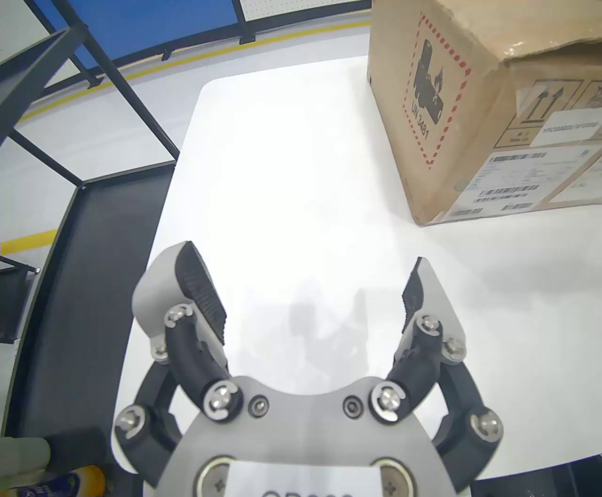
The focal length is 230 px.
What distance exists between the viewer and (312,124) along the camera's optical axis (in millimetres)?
342

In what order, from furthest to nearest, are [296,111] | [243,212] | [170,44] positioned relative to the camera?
1. [170,44]
2. [296,111]
3. [243,212]

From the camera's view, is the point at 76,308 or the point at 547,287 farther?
the point at 76,308

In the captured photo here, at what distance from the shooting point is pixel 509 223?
9.18 inches

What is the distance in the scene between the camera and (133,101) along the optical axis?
0.473m

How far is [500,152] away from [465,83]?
5.7 cm

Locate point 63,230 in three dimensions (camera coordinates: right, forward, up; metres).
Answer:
(-0.714, 0.614, 0.053)

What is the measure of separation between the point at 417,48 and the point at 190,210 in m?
0.308

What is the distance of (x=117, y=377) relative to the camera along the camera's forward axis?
43.2 cm

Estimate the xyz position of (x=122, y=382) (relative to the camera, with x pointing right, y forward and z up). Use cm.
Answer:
(-19.7, 22.6, -14.3)

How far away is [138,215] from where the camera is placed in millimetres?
600

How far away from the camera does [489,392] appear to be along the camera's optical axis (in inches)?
6.98

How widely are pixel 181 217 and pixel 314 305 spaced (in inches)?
8.71

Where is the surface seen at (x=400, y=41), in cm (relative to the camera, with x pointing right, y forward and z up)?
(9.2, 21.1, 20.7)

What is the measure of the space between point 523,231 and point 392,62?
236mm

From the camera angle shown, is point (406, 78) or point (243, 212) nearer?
point (406, 78)

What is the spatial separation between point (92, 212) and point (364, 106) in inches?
31.30

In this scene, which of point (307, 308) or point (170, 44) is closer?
point (307, 308)

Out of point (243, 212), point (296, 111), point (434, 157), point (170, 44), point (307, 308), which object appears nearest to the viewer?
point (434, 157)

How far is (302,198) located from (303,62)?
180.9 centimetres

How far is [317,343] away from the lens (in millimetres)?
216

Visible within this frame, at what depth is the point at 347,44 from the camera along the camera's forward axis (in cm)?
160.6

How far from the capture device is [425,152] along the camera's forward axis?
203 mm
